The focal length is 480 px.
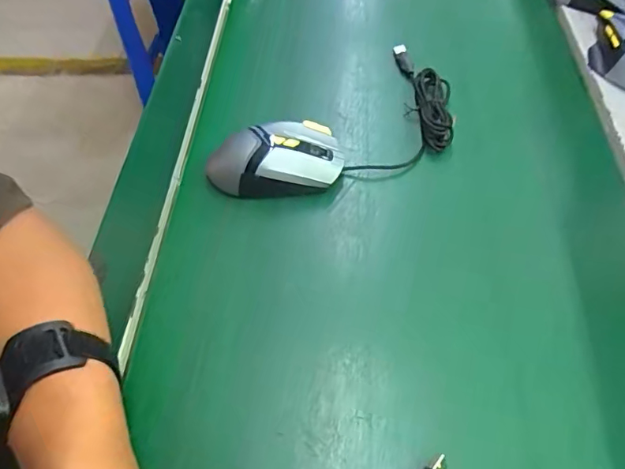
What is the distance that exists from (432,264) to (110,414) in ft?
1.029

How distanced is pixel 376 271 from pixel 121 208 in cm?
38.7

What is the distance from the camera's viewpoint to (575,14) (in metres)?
0.583

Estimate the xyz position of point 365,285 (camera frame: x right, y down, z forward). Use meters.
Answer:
(0.052, 0.049, 0.458)

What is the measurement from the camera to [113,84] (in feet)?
7.167

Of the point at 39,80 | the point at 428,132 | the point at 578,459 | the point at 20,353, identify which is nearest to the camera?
the point at 20,353

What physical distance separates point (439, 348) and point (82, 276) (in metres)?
0.309

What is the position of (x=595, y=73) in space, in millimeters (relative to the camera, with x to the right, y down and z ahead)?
(304, -173, 501)

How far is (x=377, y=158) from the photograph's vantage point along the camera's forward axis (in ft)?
1.473

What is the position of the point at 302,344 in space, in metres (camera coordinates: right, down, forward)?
(-0.010, 0.109, 0.469)

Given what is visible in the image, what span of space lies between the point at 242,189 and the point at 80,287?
160 mm

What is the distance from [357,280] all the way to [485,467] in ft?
0.631

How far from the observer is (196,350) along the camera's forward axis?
1.633ft

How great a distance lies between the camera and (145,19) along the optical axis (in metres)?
1.777

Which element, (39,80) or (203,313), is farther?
(39,80)

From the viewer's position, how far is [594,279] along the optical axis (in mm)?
413

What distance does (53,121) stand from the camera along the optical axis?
2.254m

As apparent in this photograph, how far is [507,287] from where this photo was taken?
44.3 centimetres

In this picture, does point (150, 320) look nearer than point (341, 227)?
No

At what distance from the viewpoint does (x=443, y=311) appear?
450mm

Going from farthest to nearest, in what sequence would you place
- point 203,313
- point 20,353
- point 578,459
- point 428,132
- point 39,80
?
1. point 39,80
2. point 203,313
3. point 428,132
4. point 578,459
5. point 20,353

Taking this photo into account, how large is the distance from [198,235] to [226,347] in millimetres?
121

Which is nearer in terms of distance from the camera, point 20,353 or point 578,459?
point 20,353
